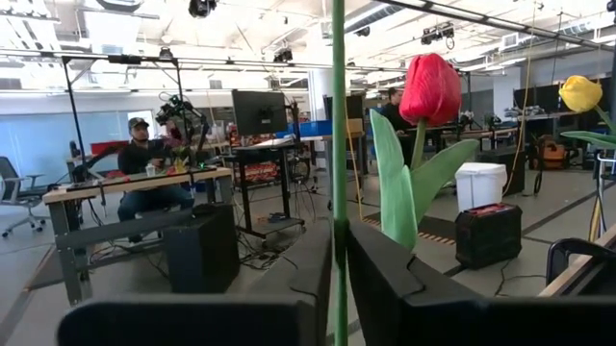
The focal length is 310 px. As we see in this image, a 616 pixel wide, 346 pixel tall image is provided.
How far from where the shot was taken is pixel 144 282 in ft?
7.99

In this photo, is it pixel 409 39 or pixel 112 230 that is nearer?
pixel 112 230

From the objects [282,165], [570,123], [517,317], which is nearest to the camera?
[517,317]

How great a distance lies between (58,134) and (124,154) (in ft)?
9.70

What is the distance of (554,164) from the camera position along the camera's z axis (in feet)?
15.84

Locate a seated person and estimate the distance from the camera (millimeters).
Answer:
[144, 164], 2676 millimeters

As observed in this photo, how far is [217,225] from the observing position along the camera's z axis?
2153 millimetres

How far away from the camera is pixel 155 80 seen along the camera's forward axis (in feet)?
15.33

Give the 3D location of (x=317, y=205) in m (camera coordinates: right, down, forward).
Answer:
(0.085, 0.395, 4.210)

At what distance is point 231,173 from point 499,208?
6.699ft

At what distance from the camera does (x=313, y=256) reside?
0.07m

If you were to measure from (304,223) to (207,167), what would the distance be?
123.0cm

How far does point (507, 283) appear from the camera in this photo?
1.99m

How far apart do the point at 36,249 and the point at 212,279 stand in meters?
2.74

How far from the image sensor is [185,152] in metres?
2.69

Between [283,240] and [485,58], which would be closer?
[283,240]

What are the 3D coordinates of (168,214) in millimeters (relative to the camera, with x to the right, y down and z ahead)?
(-1026, 282, 2247)

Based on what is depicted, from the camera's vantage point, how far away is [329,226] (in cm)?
9.6
